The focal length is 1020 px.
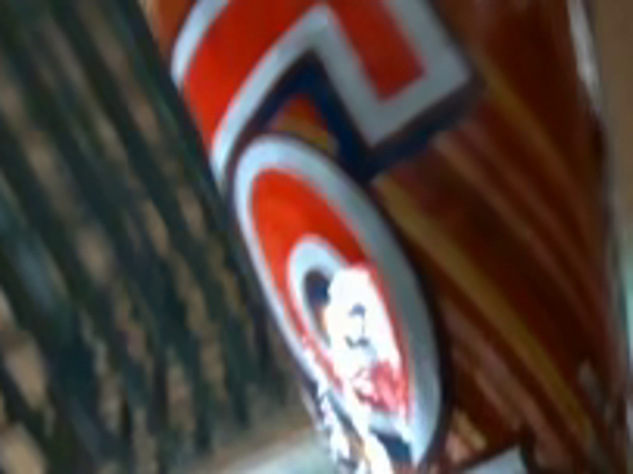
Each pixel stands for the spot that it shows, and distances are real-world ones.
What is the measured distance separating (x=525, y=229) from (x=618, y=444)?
0.063 ft

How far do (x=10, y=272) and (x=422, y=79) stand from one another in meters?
0.387

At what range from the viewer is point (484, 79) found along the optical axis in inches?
2.96

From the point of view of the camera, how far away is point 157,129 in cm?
43.7

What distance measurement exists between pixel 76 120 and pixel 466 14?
370mm

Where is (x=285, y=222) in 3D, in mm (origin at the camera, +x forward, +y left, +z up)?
(82, 2, 1)

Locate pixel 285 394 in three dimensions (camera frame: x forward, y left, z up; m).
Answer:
(0.481, 0.013, -0.074)

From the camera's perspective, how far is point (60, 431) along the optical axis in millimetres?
462

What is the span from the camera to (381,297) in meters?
0.078

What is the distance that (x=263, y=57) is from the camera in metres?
0.080

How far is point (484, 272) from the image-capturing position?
76 millimetres

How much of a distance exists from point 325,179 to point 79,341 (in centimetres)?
39.1

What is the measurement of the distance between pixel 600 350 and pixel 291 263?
0.025m

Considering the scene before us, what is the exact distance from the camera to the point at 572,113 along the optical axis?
76 millimetres

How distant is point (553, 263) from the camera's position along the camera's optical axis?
76 millimetres

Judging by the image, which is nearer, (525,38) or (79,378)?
(525,38)

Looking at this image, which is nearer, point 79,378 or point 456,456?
point 456,456

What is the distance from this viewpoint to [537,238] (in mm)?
76

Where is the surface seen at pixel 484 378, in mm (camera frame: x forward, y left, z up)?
(77, -13, -11)
